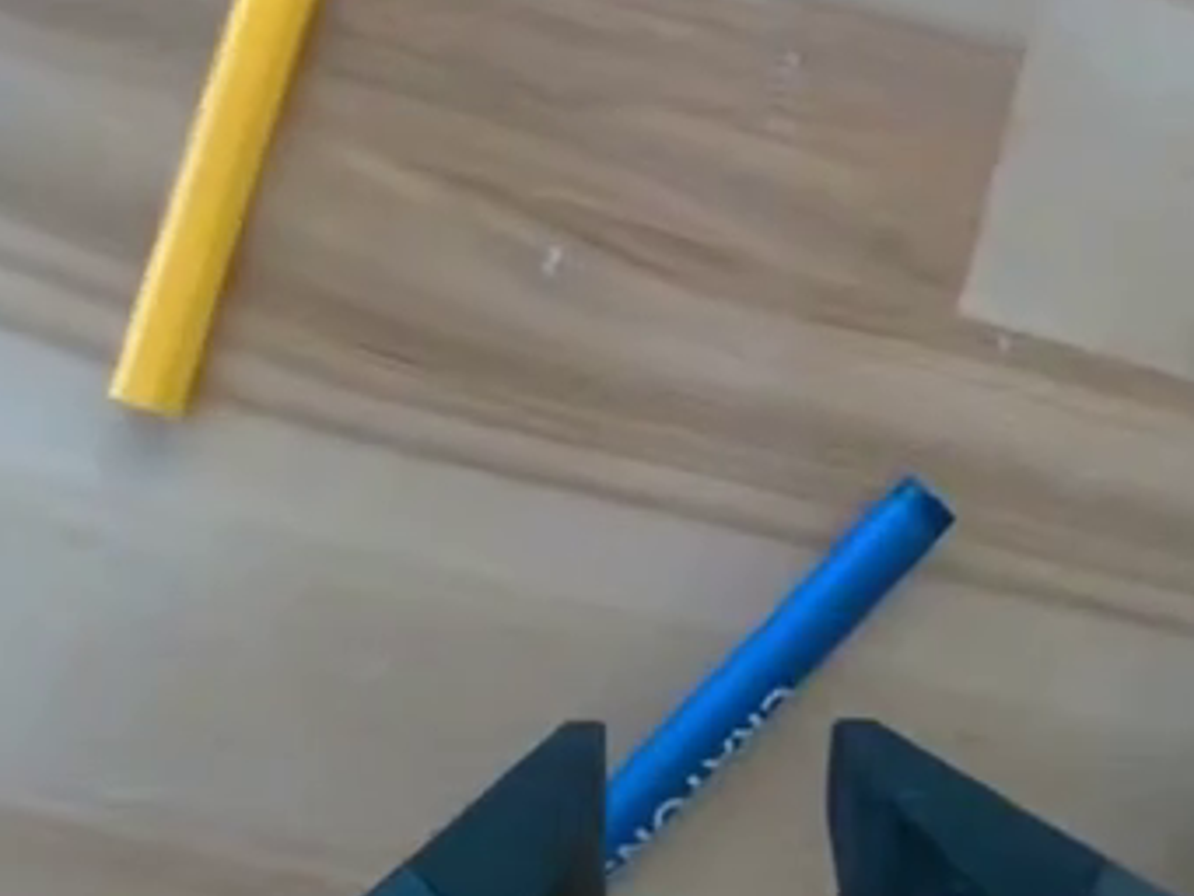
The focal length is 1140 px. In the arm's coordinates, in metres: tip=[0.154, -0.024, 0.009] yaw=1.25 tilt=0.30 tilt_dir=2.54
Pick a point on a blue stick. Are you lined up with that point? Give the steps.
Blue stick: pixel (695, 743)
Where the gripper would land: (706, 723)
Gap right in the picture ≈ -0.001 m
Gap up in the picture ≈ -0.003 m
Picture right, in the arm's axes = (cos(yaw), sin(yaw)) = (cos(1.25), sin(1.25)) = (0.315, 0.949)
Picture up, in the arm's axes = (-sin(yaw), cos(yaw)) = (-0.949, 0.315)
Move = gap right · picture right + gap up · picture up = -0.001 · (0.315, 0.949) + (-0.003) · (-0.949, 0.315) = (0.003, -0.002) m
Goal = tip + move = (0.154, -0.024) + (0.003, -0.002) = (0.157, -0.026) m
Distance to move = √(0.003² + (-0.002)²) = 0.004 m
Lined up (within 0.02 m)? 0.004 < 0.02, so yes
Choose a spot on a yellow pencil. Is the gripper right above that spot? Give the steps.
Yellow pencil: pixel (250, 68)
Where the gripper would land: (706, 723)
Gap right in the picture ≈ -0.049 m
Gap up in the picture ≈ 0.071 m
Picture right, in the arm's axes = (cos(yaw), sin(yaw)) = (cos(1.25), sin(1.25)) = (0.315, 0.949)
Picture up, in the arm's axes = (-sin(yaw), cos(yaw)) = (-0.949, 0.315)
Move = gap right · picture right + gap up · picture up = -0.049 · (0.315, 0.949) + 0.071 · (-0.949, 0.315) = (-0.083, -0.024) m
Goal = tip + move = (0.154, -0.024) + (-0.083, -0.024) = (0.071, -0.048) m
Distance to move = √((-0.083)² + (-0.024)²) = 0.086 m
Lined up (within 0.02 m)? 0.086 ≥ 0.02, so no
